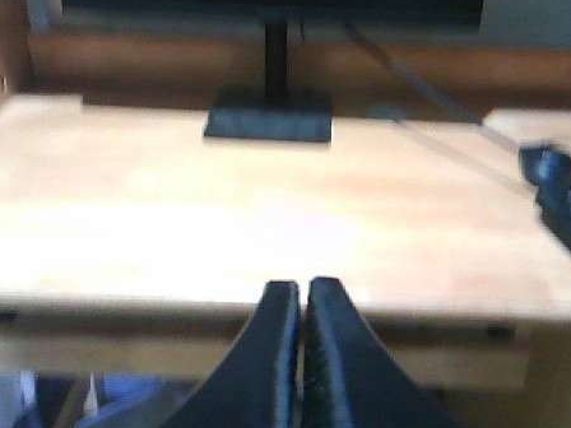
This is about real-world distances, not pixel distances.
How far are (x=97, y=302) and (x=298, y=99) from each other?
0.459 m

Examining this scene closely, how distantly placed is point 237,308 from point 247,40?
51.9 cm

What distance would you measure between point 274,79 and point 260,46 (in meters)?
0.075

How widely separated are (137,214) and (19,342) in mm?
174

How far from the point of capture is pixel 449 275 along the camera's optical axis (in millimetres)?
602

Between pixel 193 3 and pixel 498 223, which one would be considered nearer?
pixel 498 223

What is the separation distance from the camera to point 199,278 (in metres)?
0.622

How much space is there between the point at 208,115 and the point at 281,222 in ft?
1.200

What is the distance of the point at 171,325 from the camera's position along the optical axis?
0.646m

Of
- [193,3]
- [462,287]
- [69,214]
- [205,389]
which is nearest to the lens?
[205,389]

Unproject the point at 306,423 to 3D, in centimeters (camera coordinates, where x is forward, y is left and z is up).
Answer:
(11.7, -0.4, -3.8)

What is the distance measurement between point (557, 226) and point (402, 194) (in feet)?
0.553

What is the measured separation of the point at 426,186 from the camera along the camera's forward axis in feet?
2.438

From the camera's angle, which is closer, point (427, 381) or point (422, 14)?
point (427, 381)

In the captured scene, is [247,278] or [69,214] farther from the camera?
[69,214]

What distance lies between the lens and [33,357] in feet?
2.114

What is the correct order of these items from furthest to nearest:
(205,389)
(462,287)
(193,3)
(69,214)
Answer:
(193,3), (69,214), (462,287), (205,389)

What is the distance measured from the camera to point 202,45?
107.8 cm

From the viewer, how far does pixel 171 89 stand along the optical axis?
43.02 inches

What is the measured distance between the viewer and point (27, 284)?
1.977ft

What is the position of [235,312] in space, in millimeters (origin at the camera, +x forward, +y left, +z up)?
(577, 44, -88)

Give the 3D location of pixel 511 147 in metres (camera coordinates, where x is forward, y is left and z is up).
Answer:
(0.845, -0.307, 0.091)

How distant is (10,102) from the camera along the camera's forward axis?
0.984 metres
